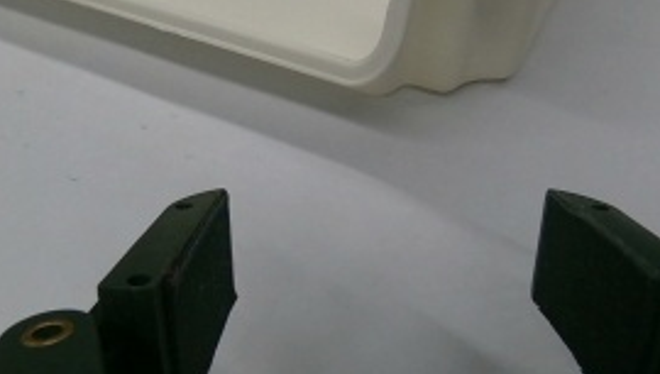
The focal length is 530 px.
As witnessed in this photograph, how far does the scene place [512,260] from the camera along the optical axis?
131mm

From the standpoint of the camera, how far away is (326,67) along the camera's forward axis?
0.501ft

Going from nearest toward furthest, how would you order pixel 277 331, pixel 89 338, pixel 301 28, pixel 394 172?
1. pixel 89 338
2. pixel 277 331
3. pixel 394 172
4. pixel 301 28

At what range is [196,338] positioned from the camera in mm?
77

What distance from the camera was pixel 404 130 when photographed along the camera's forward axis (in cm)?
16.4

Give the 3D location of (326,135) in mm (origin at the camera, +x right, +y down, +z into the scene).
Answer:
(-1, -16, 164)

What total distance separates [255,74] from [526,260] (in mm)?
109

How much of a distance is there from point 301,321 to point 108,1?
134 millimetres

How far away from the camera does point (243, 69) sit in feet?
0.619

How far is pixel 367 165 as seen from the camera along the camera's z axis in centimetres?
15.5

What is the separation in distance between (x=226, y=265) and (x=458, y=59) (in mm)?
101

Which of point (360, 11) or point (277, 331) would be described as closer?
point (277, 331)

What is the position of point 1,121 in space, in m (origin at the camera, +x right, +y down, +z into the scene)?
(-0.109, -0.022, 0.178)

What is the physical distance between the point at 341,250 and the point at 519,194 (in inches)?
2.04

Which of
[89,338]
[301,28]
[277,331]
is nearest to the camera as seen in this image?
[89,338]

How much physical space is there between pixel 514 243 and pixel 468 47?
0.060 meters

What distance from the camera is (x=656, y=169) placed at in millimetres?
148

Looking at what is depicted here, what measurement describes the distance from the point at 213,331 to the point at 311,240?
2.17 inches

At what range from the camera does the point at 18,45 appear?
206 mm

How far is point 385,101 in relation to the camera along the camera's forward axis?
17.3 centimetres

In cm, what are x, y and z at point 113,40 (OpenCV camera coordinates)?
(-8.2, -5.6, 20.5)

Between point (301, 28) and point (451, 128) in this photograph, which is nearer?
point (451, 128)

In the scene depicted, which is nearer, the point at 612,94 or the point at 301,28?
the point at 612,94
